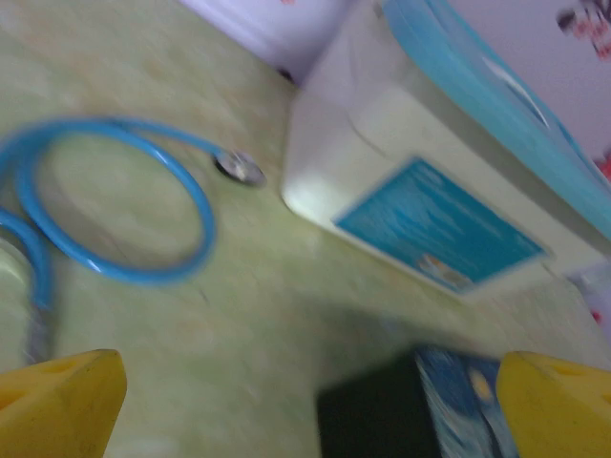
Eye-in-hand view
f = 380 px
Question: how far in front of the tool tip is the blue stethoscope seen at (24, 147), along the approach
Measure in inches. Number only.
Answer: 5.2

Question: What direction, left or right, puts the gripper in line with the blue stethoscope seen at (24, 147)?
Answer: left

